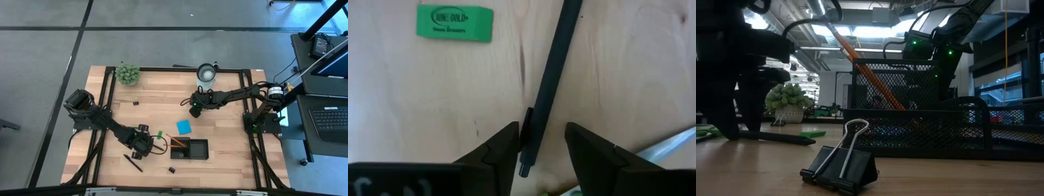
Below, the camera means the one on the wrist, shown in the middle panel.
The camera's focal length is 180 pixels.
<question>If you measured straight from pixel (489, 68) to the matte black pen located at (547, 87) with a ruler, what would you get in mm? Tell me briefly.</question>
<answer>roughly 38 millimeters</answer>
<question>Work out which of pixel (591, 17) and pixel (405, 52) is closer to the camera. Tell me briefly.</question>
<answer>Pixel (591, 17), by the look of it.</answer>
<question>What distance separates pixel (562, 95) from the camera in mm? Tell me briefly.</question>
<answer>103 millimeters from the camera.</answer>
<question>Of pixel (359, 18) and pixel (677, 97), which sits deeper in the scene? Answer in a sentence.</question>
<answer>Pixel (359, 18) lies farther out.</answer>
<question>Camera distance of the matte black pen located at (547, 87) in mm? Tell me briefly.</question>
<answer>101 millimeters from the camera.</answer>
